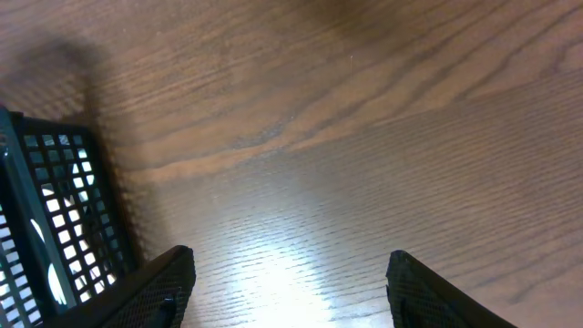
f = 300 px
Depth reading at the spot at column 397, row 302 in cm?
Roughly 8.6 centimetres.
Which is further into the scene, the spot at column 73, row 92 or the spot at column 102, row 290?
The spot at column 73, row 92, it's more distant.
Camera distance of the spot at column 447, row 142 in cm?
Looks like 24.3 centimetres.
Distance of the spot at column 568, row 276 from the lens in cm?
24.3 centimetres.
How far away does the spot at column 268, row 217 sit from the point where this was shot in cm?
About 26.9 centimetres from the camera.
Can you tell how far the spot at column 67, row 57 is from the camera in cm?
27.4 centimetres, roughly.
